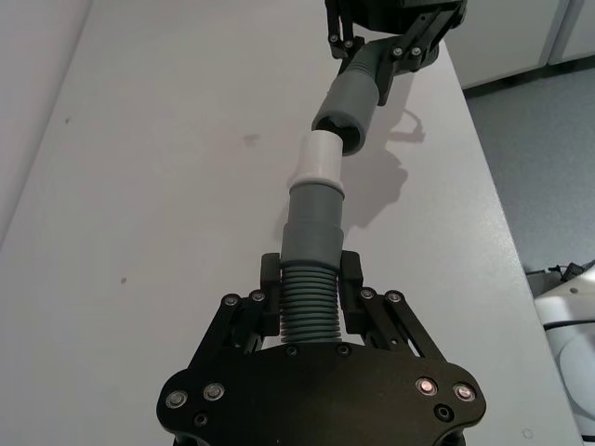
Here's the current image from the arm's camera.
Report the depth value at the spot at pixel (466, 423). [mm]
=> 88 mm.
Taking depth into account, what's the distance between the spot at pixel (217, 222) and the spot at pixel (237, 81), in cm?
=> 20.3 cm.
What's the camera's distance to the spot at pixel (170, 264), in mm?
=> 308 mm.
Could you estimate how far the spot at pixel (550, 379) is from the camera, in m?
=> 0.209 m.
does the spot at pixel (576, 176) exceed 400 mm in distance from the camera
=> Yes.
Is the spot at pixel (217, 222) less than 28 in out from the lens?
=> Yes.
